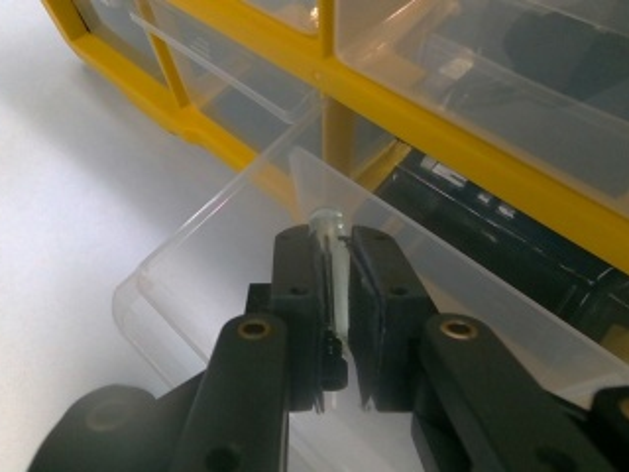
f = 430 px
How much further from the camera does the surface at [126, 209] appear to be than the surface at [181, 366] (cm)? 4.8
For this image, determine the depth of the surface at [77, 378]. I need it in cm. 20.7
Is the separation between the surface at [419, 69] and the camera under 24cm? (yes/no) yes
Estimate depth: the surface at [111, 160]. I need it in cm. 27.5
